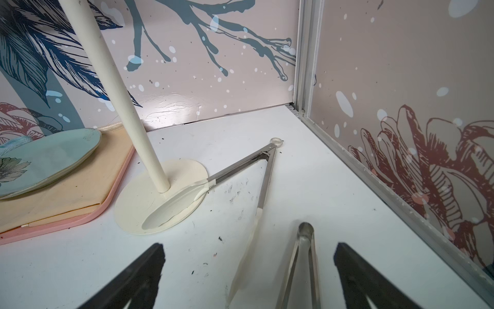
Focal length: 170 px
camera range to the pink tray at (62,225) ... 23.4 cm.
the pink tray left-right relation to gripper ... Left.
